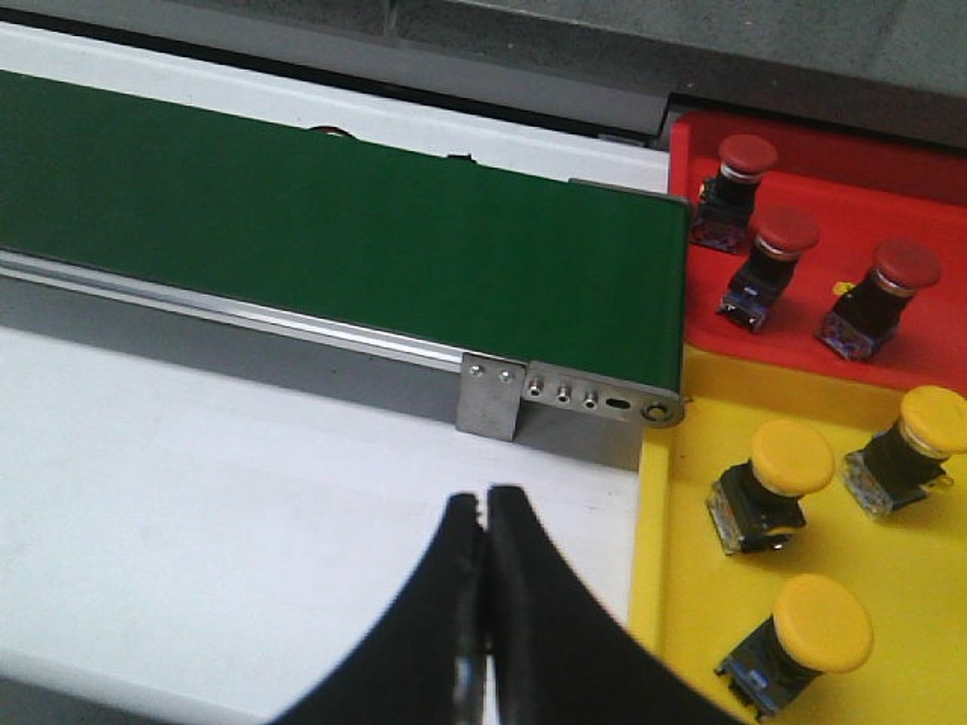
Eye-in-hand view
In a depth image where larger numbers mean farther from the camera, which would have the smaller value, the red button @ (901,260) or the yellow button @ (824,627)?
the yellow button
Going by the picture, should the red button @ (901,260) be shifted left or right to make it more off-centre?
right
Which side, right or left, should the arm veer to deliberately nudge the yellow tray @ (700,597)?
right
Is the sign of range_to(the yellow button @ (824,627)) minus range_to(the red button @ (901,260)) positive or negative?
negative
